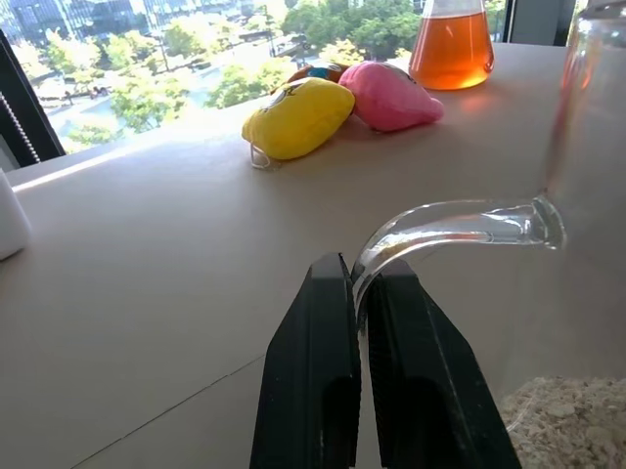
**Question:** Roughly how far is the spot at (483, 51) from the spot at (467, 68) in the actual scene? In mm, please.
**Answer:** approx 25 mm

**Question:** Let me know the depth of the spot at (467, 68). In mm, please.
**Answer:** The depth is 439 mm.

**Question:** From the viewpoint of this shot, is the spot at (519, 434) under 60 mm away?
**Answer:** no

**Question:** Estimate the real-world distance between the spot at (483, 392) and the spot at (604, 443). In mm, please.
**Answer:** Straight line: 76 mm.

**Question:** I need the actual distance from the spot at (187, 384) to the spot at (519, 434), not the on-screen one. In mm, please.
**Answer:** The distance is about 116 mm.

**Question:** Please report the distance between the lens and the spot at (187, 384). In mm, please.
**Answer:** I'd say 150 mm.

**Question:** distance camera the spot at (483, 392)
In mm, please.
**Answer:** Approximately 60 mm.

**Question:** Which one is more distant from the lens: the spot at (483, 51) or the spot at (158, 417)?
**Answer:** The spot at (483, 51), I'd say.

